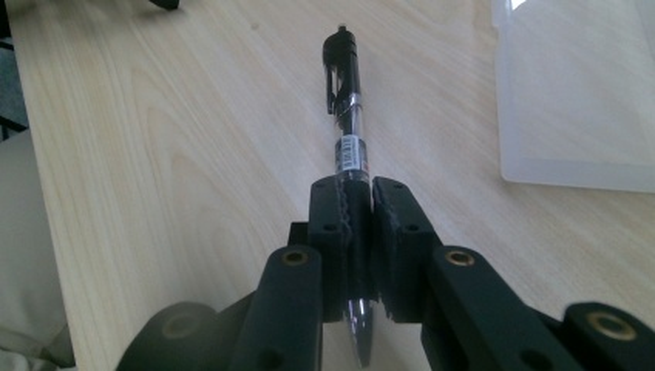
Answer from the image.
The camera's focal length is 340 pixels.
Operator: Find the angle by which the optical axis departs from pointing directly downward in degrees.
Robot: 29 deg
